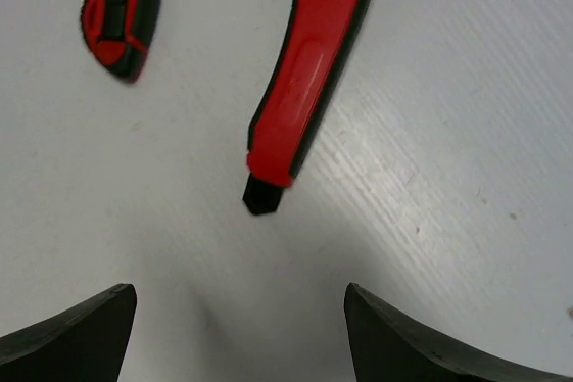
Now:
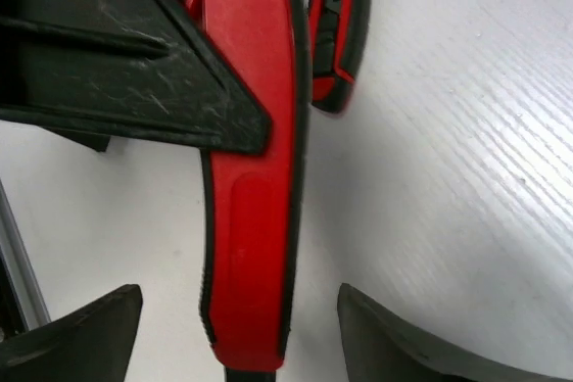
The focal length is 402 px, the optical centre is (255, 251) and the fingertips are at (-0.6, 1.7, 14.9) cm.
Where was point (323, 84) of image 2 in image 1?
[113, 48]
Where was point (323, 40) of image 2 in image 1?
[113, 2]
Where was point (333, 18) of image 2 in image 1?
out of view
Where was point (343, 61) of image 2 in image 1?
[134, 29]
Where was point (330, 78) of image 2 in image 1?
[120, 43]
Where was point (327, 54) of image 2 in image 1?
[118, 17]
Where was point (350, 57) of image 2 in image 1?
[142, 26]
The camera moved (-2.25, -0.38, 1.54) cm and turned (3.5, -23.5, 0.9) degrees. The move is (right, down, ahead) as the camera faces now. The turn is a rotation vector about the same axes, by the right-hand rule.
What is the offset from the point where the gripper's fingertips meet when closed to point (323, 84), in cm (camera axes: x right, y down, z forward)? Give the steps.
Same point in image 1: (113, 48)
Lens distortion: small
Without the rotation = (113, 48) rotated by (-3.5, 23.5, -0.9) degrees = (282, 89)
Shift in x = 282 − 323 = -41 px
Pixels from centre = 282 − 255 = 27 px
Depth = (focal length × move right − pixels from centre × move ahead) / shift = (402 × (-2.25) − 27 × 1.54) / (-41) = (-904.5 − 41.58) / (-41) = -946.08 / (-41) = 23.1 cm
Right of the camera = (x − centre x) × depth / focal length = (323 − 255) × 23.1 / 402 = 3.9 cm
Down from the camera = (y − centre y) × depth / focal length = (84 − 251) × 23.1 / 402 = -9.6 cm
From the fingertips = (right, down, depth) − fingertips = (3.9, -9.6, 23.1) − (-0.6, 1.7, 14.9) = (4.5, -11.3, 8.2) cm
Would closing now pinch that exact spot? no
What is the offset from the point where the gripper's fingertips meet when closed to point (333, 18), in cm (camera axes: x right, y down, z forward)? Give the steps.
Same point in image 1: out of view, so can't triangulate
Depth ≈ 21.6 cm
Right of the camera ≈ 4.2 cm
Down from the camera ≈ -12.7 cm
From the fingertips = (right, down, depth) − fingertips = (4.2, -12.7, 21.6) − (-0.6, 1.7, 14.9) = (4.8, -14.4, 6.7) cm
Would closing now pinch that exact spot? no
